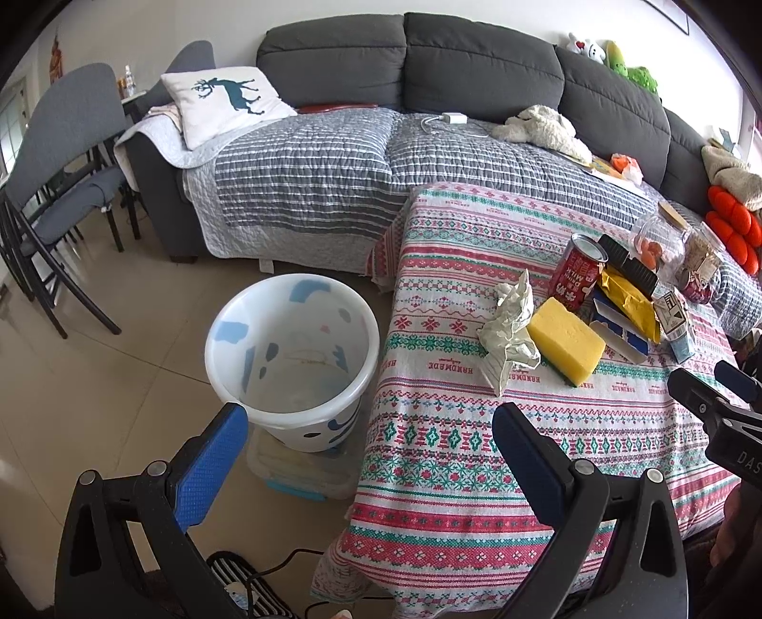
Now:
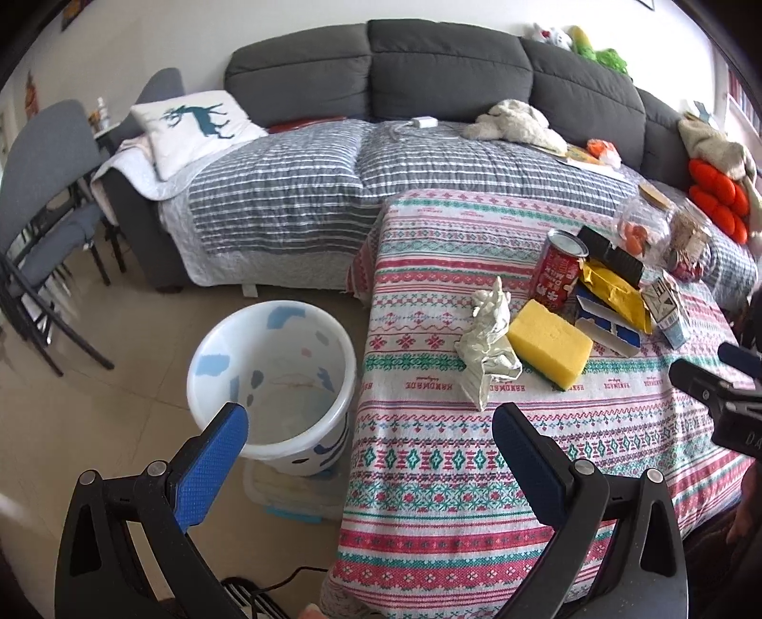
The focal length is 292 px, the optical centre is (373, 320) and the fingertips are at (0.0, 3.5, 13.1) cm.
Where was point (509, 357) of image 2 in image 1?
[530, 347]
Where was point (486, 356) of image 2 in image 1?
[509, 344]
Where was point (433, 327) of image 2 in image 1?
[457, 313]
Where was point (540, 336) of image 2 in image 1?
[557, 332]
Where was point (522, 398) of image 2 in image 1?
[536, 389]
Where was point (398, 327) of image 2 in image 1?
[423, 310]
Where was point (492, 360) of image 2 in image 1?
[514, 348]
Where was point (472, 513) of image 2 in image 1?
[485, 494]
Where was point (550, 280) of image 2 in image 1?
[570, 281]
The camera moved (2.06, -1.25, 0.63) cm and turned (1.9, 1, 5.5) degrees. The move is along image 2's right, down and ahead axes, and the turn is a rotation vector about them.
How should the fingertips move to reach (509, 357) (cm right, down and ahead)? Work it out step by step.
Same point in image 1: (530, 347)
Lens distortion: too large to triangulate
Depth ≈ 22.1 cm
Right of the camera ≈ 11.3 cm
Down from the camera ≈ 3.0 cm
From the fingertips = (right, down, depth) − fingertips = (11.3, 3.0, 22.1) − (0.0, 3.5, 13.1) = (11.3, -0.5, 9.0) cm
Between the fingers? no
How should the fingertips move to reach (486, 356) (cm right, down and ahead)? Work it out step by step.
Same point in image 1: (509, 344)
Lens distortion: too large to triangulate
Depth ≈ 21.7 cm
Right of the camera ≈ 9.0 cm
Down from the camera ≈ 2.8 cm
From the fingertips = (right, down, depth) − fingertips = (9.0, 2.8, 21.7) − (0.0, 3.5, 13.1) = (9.0, -0.7, 8.6) cm
Between the fingers? no
